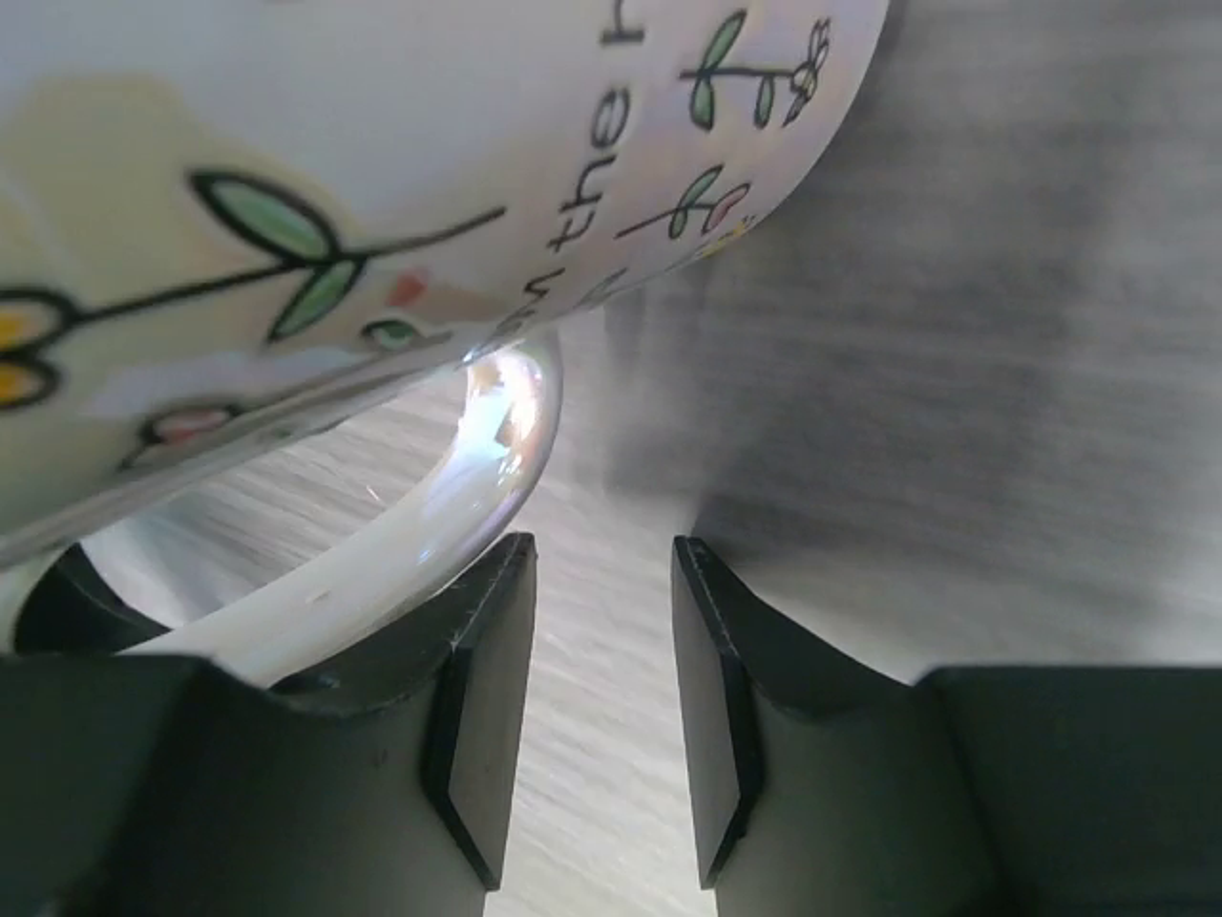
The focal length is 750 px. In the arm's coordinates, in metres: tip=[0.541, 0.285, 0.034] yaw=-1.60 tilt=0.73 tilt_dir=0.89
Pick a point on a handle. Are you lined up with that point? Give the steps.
Handle: pixel (430, 553)
Going straight down, the gripper lands at: (633, 522)
Gap right in the image ≈ -0.005 m
Gap up in the image ≈ 0.017 m, ignoring height (the point only appears below the landing spot because of the viewpoint)
Image right, in the arm's axes = (cos(yaw), sin(yaw)) = (cos(-1.60), sin(-1.60)) = (-0.029, -1.000)
Image up, in the arm's axes = (-sin(yaw), cos(yaw)) = (1.000, -0.029)
Move = gap right · image right + gap up · image up = -0.005 · (-0.029, -1.000) + 0.017 · (1.000, -0.029) = (0.017, 0.005) m
Target = tip + move = (0.541, 0.285) + (0.017, 0.005) = (0.558, 0.290) m
Length of the move = √(0.017² + 0.005²) = 0.018 m
Lined up (within 0.02 m)? 0.018 < 0.02, so yes
